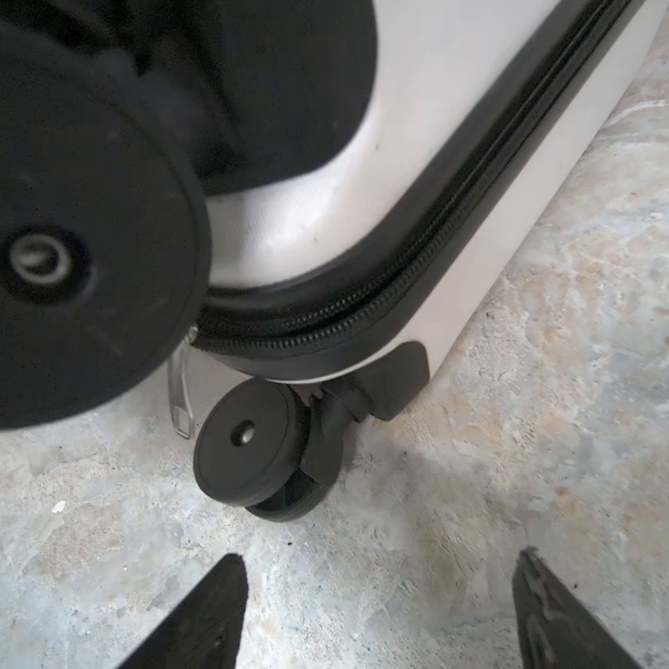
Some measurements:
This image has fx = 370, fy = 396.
[INFO] end effector lateral offset to the black zipper: 2cm to the left.
[INFO] left or right from the gripper to the black caster wheel near (268, 454): Left.
[INFO] the black zipper depth value: 11cm.
